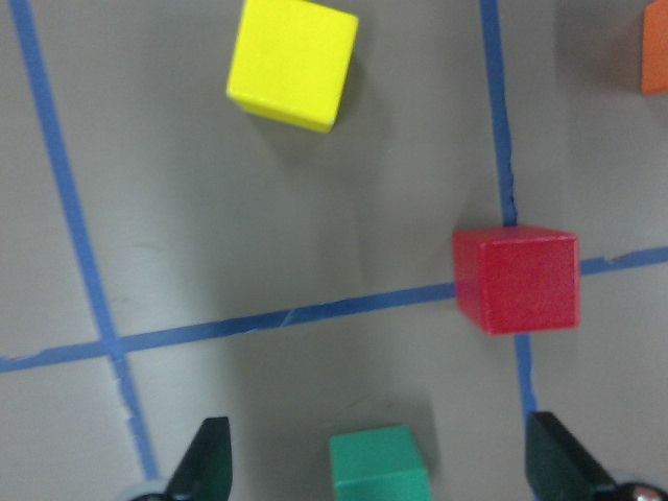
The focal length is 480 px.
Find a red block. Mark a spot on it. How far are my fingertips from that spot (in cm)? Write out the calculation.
Where the fingertips would meet: pixel (374, 426), depth ≈ 16.0 cm
Red block: pixel (516, 273), depth ≈ 23.7 cm
Ahead = object depth - fingertip depth = 23.7 - 16.0 = 7.7 cm
Right of the fingertips ≈ 7.5 cm
Down from the fingertips ≈ -4.7 cm
Straight-line distance = √(ahead² + right² + down²) = √(7.7² + 7.5² + (-4.7)²) = 11.7 cm
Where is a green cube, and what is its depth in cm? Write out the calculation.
Position in the image: (377, 463)
Edges: (332, 471), (423, 462)
Size in the image = √((423 - 332)² + (471 - 462)²) = 91 px
Physical size ≈ 5.0 cm
Depth = focal length · physical size / size in the image = 480 · 5.0 / 91 = 26.4 cm
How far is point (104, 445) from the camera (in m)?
0.290
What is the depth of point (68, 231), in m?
0.268
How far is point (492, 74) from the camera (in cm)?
26.7
